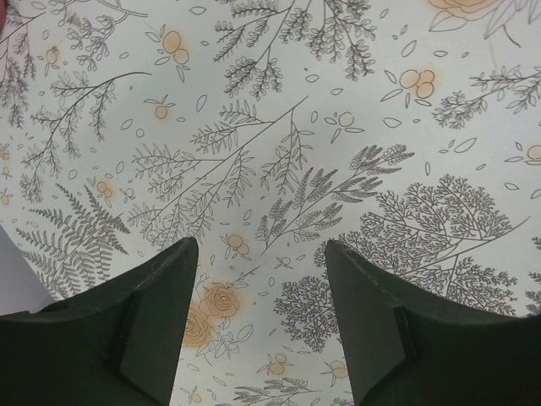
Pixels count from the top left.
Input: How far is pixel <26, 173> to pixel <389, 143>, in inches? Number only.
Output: 10.8
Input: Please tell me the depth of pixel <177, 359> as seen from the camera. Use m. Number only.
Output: 0.120
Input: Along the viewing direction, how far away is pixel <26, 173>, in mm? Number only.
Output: 265
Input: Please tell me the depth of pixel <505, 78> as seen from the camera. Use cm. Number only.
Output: 15.8
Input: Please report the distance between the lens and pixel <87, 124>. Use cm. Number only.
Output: 23.3
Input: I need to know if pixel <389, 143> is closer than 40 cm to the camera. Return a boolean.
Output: True
